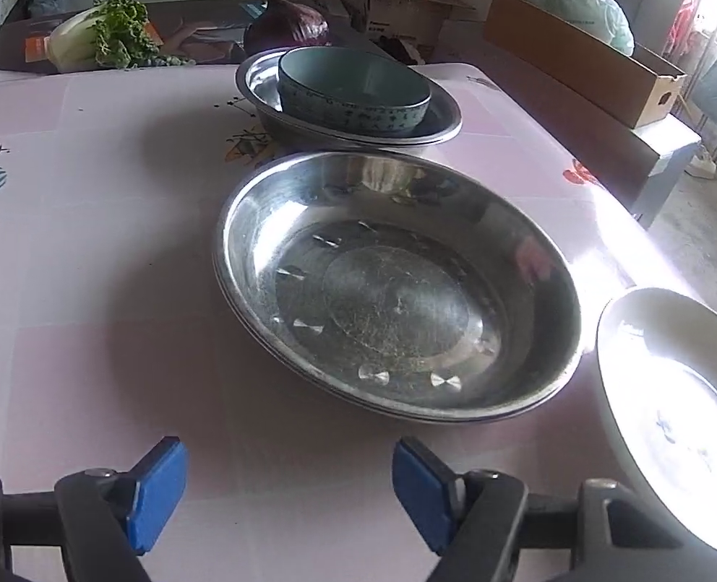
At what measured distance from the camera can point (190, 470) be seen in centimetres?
20.5

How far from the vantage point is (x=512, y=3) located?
0.970m

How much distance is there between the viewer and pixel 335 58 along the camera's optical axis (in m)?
0.415

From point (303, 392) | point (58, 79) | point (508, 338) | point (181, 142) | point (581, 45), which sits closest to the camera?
point (303, 392)

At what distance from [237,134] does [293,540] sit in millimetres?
303

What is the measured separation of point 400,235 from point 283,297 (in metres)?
0.096

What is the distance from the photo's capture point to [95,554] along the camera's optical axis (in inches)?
2.53

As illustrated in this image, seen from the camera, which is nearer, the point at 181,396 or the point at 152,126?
the point at 181,396

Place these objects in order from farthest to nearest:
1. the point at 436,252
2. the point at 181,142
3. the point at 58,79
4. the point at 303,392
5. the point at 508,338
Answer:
1. the point at 58,79
2. the point at 181,142
3. the point at 436,252
4. the point at 508,338
5. the point at 303,392

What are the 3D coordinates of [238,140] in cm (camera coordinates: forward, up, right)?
(38.9, 11.4, -8.8)

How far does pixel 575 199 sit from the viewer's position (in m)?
0.445

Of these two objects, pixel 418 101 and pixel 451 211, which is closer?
pixel 451 211

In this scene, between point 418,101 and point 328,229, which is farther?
point 418,101

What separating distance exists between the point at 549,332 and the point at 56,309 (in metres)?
0.261

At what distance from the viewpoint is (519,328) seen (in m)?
0.300

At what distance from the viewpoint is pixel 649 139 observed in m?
0.898

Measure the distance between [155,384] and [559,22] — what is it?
1.025 metres

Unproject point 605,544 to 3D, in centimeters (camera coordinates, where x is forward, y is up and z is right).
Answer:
(7.1, -3.8, 3.9)

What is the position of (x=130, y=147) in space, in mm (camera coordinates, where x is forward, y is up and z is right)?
(357, 106, -162)

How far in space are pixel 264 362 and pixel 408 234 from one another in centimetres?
13.5

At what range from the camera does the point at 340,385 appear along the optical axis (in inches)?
8.23

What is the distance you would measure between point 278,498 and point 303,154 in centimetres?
20.1

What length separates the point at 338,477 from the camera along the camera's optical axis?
8.63 inches
